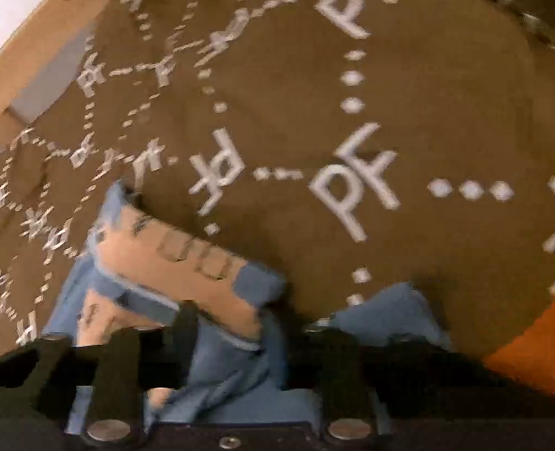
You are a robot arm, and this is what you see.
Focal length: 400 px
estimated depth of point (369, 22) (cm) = 12.2
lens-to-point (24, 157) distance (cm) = 37.8
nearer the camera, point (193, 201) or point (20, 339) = point (193, 201)
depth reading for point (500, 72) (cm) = 9.0
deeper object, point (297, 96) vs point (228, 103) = point (228, 103)
